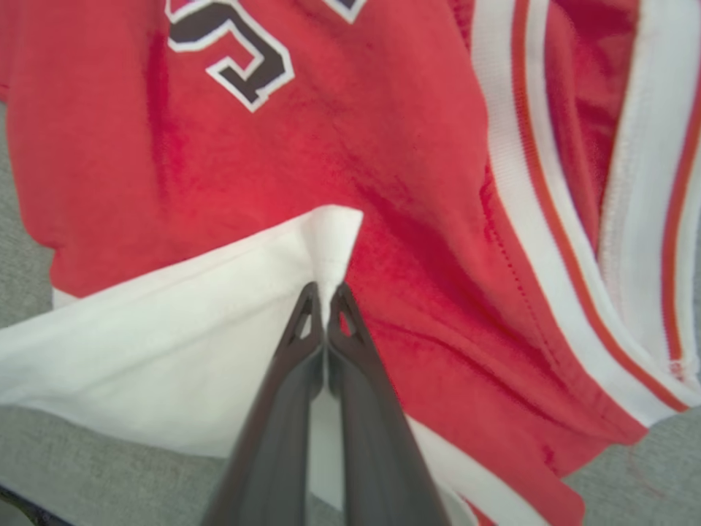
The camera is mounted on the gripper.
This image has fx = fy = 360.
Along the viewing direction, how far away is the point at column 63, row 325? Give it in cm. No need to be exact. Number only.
8
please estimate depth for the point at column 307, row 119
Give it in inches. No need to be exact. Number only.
4
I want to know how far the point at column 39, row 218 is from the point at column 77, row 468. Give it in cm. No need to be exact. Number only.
8
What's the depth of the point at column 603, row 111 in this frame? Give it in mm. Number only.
95
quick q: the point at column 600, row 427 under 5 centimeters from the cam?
no
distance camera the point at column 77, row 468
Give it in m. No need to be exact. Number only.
0.11
